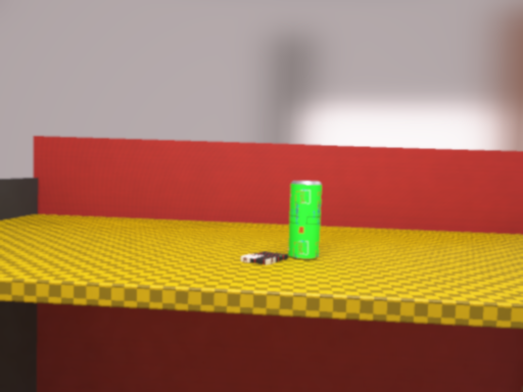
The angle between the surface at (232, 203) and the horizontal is 90°.
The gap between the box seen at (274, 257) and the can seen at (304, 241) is 0.5 cm.
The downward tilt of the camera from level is 4°.
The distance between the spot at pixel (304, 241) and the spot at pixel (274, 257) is 6.2 cm.
